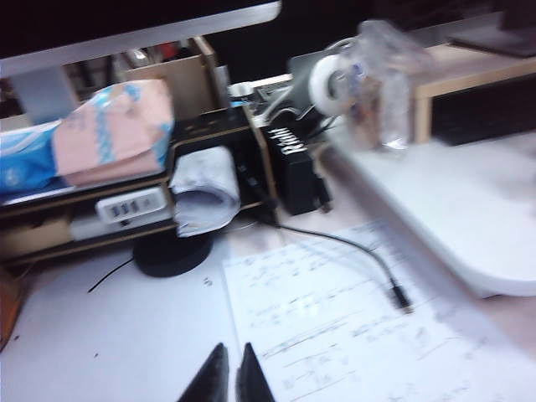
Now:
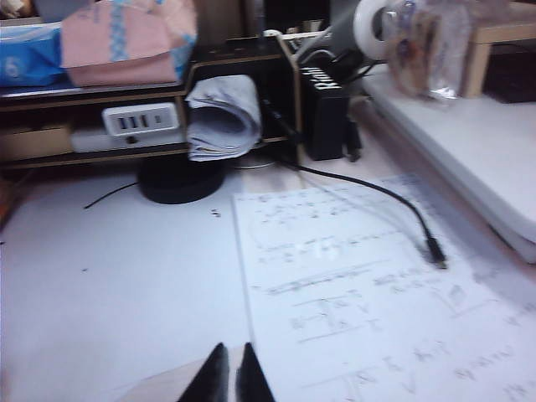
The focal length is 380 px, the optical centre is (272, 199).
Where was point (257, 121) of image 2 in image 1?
[234, 195]
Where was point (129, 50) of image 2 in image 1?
[115, 152]
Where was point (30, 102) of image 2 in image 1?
[30, 205]
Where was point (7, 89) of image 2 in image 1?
[7, 196]
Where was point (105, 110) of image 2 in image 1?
[98, 203]
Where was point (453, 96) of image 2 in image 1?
[404, 146]
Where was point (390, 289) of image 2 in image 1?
[366, 339]
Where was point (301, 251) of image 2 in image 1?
[286, 311]
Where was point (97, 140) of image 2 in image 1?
[93, 227]
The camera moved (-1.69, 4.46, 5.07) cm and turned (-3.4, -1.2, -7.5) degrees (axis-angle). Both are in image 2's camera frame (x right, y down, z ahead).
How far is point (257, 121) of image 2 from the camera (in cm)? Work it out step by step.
In image 1: (234, 195)
Lens distortion: small
Without the rotation = (234, 195) rotated by (3.4, 1.2, 7.5) degrees = (244, 168)
Parallax in y = 168 − 121 = 47 px
Pixels from centre = 168 − 199 = -31 px
Depth = (focal length × move down − pixels from centre × move ahead) / parallax = (380 × 4.46 − (-31) × 5.07) / 47 = (1694.8 − (-157.17)) / 47 = 1851.97 / 47 = 39.4 cm
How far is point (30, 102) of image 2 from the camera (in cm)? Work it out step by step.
In image 1: (30, 205)
Lens distortion: small
Without the rotation = (30, 205) rotated by (3.4, 1.2, 7.5) degrees = (43, 152)
Parallax in y = 152 − 102 = 50 px
Pixels from centre = 152 − 199 = -47 px
Depth = (focal length × move down − pixels from centre × move ahead) / parallax = (380 × 4.46 − (-47) × 5.07) / 50 = (1694.8 − (-238.29)) / 50 = 1933.09 / 50 = 38.7 cm
